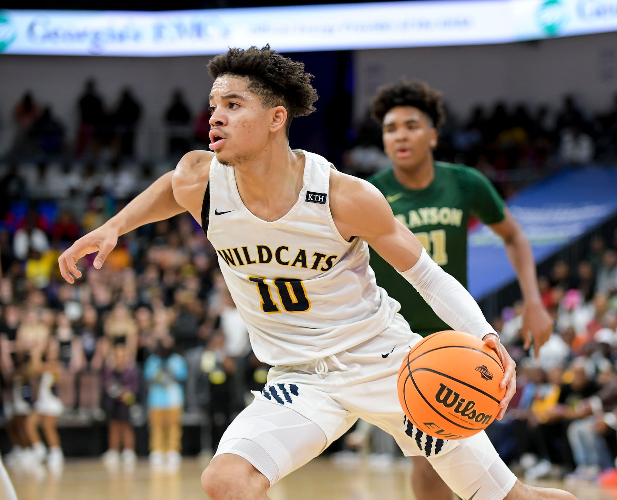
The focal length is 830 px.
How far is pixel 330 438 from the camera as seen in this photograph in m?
3.72

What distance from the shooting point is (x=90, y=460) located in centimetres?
1312

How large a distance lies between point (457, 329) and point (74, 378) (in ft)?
34.0

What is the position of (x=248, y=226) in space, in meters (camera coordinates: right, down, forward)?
(-0.27, -0.11, 3.71)

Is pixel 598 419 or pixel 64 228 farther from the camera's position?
pixel 64 228

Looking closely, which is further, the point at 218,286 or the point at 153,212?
the point at 218,286

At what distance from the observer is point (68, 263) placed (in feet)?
11.9

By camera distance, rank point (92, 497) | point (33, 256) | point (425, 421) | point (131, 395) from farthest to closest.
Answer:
point (33, 256)
point (131, 395)
point (92, 497)
point (425, 421)

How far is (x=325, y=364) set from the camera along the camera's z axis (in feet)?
12.4

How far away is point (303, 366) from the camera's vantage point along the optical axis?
3.84 metres

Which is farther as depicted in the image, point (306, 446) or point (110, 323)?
point (110, 323)

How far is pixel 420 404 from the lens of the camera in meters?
3.49

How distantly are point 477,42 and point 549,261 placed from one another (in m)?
5.07

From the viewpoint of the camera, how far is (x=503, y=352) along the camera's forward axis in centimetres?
353

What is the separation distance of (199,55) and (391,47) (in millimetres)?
5372

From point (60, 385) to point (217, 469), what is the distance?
34.0 ft

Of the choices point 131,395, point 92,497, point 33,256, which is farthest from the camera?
point 33,256

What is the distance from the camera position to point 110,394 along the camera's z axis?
12844 mm

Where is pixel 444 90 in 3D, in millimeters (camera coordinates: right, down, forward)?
(3650, -4289, 22312)

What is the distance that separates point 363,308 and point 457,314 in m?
0.45

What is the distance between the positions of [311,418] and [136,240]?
563 inches

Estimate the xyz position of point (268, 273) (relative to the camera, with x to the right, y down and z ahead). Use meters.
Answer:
(-0.18, 0.11, 3.73)

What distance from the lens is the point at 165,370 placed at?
12812 millimetres
